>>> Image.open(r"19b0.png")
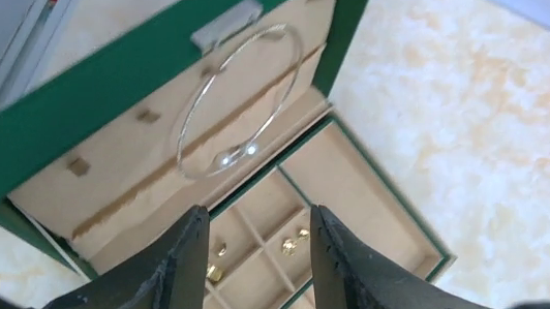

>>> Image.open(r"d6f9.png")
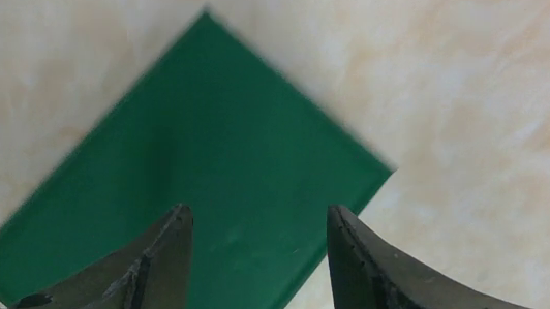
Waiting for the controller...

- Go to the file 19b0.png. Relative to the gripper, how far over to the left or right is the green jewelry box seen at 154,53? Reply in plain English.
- Roughly 4.1 centimetres left for the green jewelry box seen at 154,53.
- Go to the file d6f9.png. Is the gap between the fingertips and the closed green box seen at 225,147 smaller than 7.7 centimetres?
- No.
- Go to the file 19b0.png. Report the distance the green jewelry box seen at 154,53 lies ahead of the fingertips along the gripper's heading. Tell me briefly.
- 6.3 centimetres.
